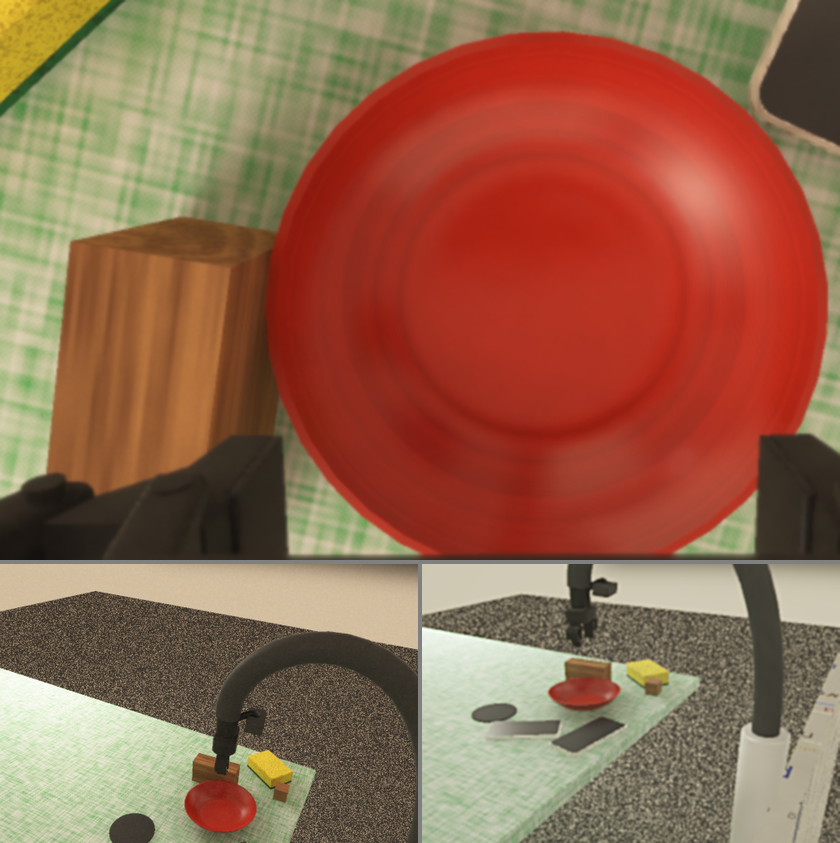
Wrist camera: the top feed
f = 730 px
Question: Does the ray from the fingers go within 0.05 m of the block @ column 160, row 351?
Answer: No

Question: Suppose you drive the end effector forward by 0.3 m. Would you still come up short of the bowl?
Answer: No

Question: Please report the left/right offset of the bowl from the gripper.
Answer: Right by 0.009 m

